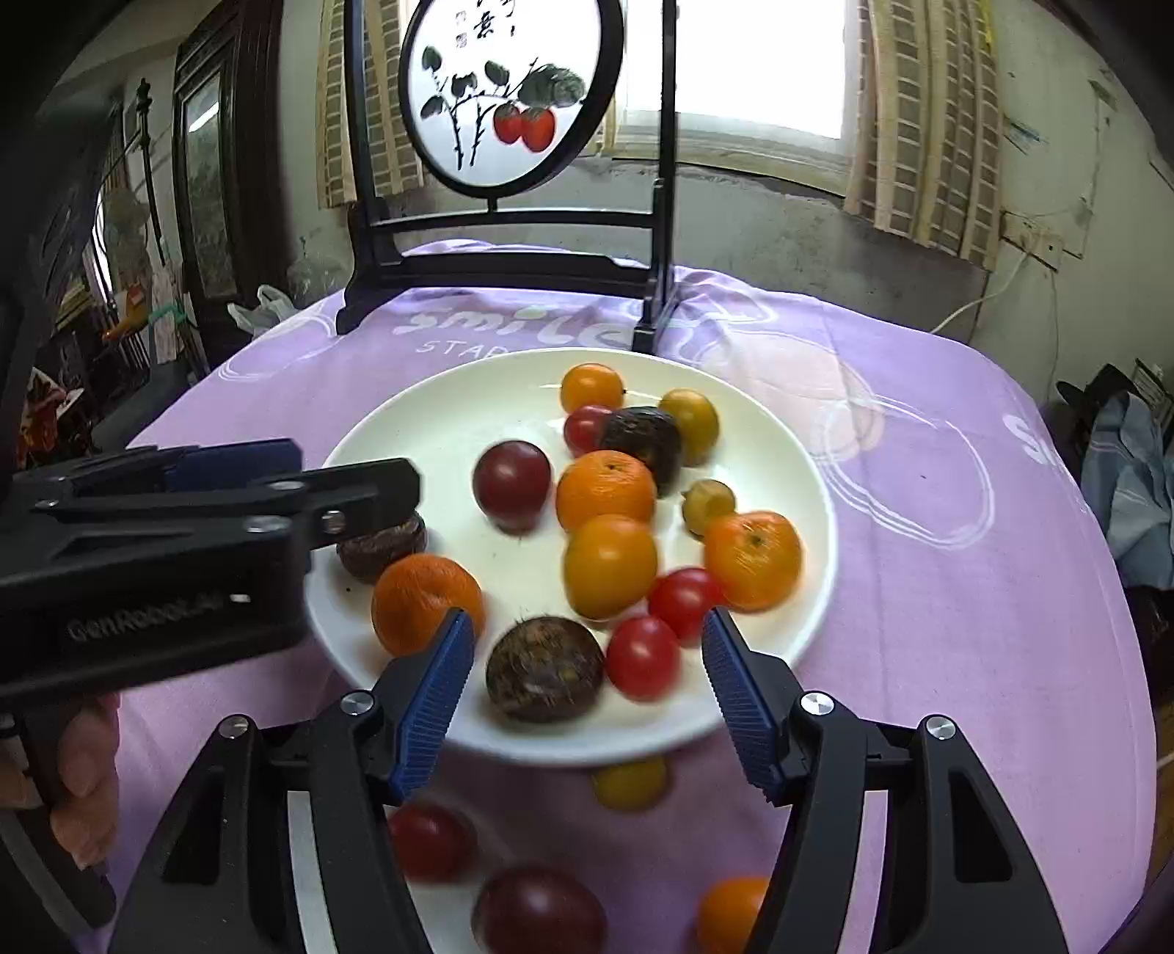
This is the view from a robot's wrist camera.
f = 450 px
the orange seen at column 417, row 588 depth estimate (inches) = 5.9
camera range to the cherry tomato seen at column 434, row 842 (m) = 0.104
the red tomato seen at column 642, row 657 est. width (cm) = 2.6
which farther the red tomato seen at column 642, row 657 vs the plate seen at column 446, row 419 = plate
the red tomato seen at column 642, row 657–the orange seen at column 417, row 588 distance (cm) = 8.1
